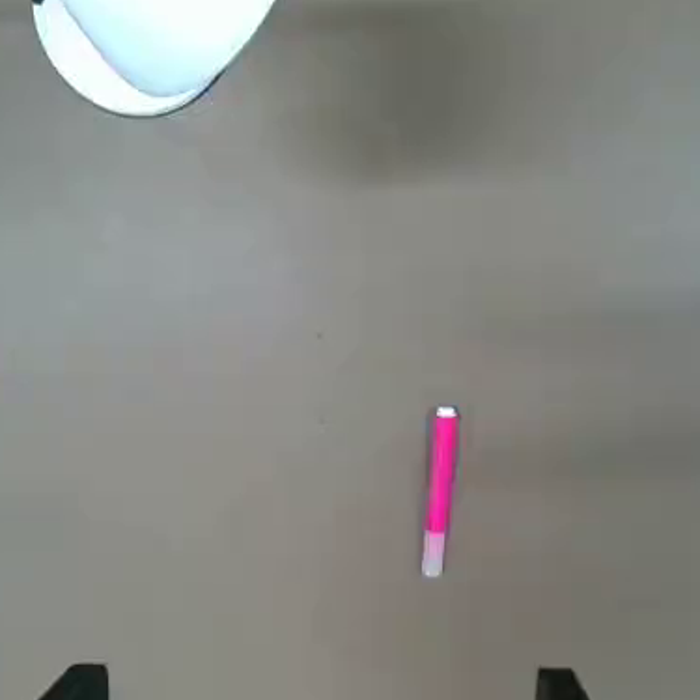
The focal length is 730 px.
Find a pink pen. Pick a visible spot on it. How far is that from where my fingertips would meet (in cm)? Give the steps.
Where the fingertips would meet: pixel (327, 678), depth ≈ 15.6 cm
Pink pen: pixel (443, 460), depth ≈ 54.7 cm
Forward = object depth − fingertip depth = 54.7 − 15.6 = 39.1 cm
Right of the fingertips ≈ 6.7 cm
Down from the fingertips ≈ -3.8 cm
Distance = √(forward² + right² + down²) = √(39.1² + 6.7² + (-3.8)²) = 39.9 cm
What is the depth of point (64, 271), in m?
0.538
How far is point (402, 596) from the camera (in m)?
0.580
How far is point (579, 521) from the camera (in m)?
0.561
